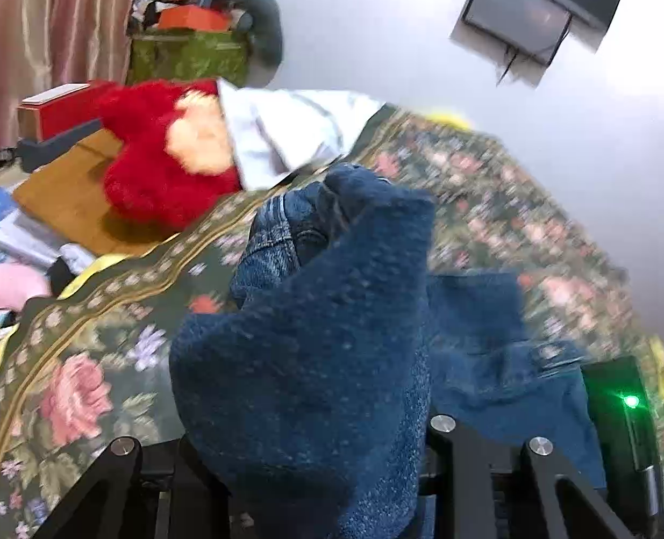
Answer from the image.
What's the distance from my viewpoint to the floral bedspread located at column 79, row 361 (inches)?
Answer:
6.0
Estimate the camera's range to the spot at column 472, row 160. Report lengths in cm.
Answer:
62.6
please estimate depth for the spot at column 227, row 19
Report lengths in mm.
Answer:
1059
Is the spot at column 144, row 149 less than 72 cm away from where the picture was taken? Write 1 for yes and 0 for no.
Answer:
1
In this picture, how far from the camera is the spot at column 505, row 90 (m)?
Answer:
1.123
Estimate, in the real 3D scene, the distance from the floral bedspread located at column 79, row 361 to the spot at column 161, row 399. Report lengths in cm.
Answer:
5.9
